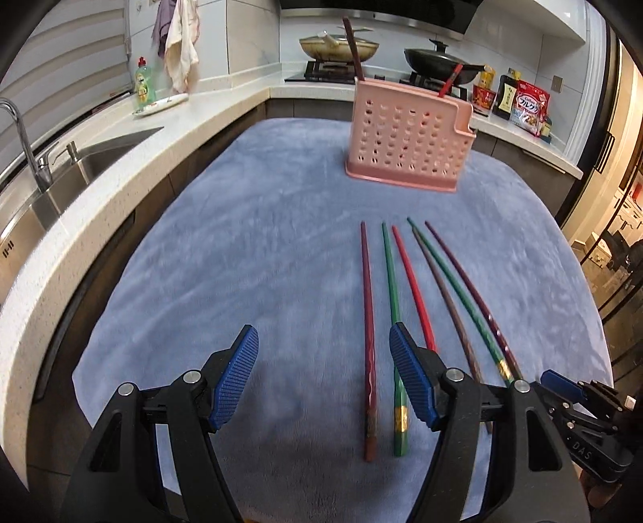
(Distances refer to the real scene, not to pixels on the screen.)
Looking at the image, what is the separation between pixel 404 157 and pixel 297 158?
0.172 m

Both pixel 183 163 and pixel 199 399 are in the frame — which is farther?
pixel 183 163

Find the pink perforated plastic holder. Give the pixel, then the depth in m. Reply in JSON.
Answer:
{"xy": [406, 136], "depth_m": 0.292}

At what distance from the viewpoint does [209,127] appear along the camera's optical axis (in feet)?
1.306

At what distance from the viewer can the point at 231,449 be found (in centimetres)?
12.8

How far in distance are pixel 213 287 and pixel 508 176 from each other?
2.082 ft

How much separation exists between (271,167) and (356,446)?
36.7cm

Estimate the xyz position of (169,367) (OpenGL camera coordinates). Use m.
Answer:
(-0.125, -0.087, -0.160)

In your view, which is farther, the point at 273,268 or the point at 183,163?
the point at 183,163

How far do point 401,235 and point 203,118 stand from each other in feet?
1.431

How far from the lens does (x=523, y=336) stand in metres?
0.190

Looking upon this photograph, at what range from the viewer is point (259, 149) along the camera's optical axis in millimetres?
404

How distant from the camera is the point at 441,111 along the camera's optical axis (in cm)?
25.1

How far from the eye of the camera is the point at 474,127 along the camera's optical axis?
24.19 inches

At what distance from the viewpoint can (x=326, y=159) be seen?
0.383 metres

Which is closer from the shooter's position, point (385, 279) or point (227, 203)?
point (385, 279)

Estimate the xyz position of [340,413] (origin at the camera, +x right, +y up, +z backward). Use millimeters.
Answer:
(13, -109, -152)

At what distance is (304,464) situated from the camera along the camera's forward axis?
0.126 metres
